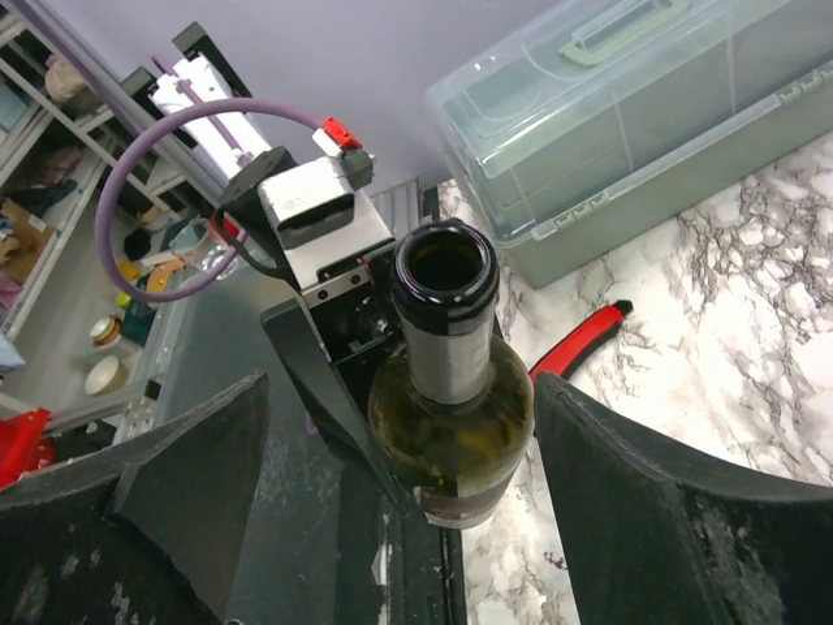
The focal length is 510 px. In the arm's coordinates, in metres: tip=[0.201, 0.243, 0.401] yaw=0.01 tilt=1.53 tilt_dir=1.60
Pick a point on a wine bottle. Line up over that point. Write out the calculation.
Wine bottle: at (449, 413)
Going straight down, the gripper lands at: (481, 463)
Offset right in the picture ≈ -0.003 m
Offset up in the picture ≈ 0.012 m
Picture right, in the arm's axes = (cos(yaw), sin(yaw)) = (cos(0.01), sin(0.01)) = (1.000, 0.010)
Picture up, in the arm's axes = (-sin(yaw), cos(yaw)) = (-0.010, 1.000)
Move = offset right * picture right + offset up * picture up = -0.003 * (1.000, 0.010) + 0.012 * (-0.010, 1.000) = (-0.003, 0.012) m
New position = tip + move = (0.201, 0.243) + (-0.003, 0.012) = (0.198, 0.255) m
Length of the move = sqrt((-0.003)^2 + 0.012^2) = 0.012 m
Already lined up (within 0.02 m)? 0.012 < 0.02, so yes
